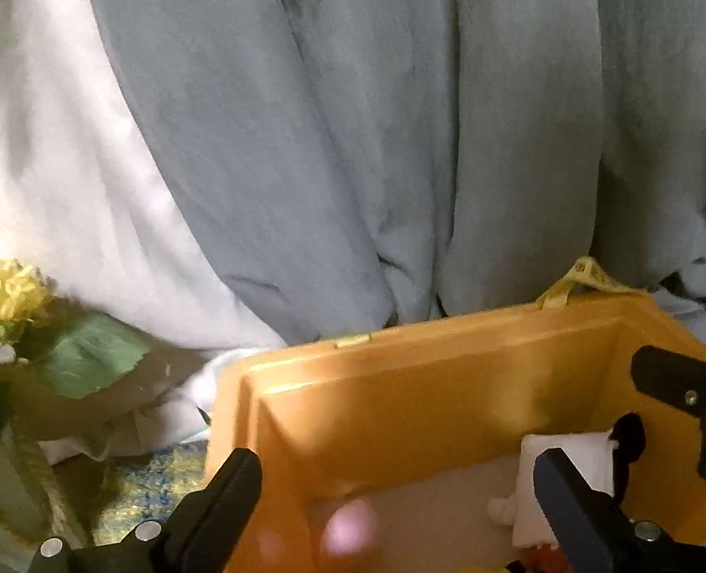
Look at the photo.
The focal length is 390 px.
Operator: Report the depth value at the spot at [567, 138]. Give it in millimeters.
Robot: 204
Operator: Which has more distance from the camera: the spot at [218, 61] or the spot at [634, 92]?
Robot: spot at [634, 92]
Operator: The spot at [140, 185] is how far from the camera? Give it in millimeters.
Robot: 285
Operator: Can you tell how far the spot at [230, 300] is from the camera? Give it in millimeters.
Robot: 342
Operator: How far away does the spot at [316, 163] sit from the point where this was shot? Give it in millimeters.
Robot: 222
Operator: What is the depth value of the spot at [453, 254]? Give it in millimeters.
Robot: 264
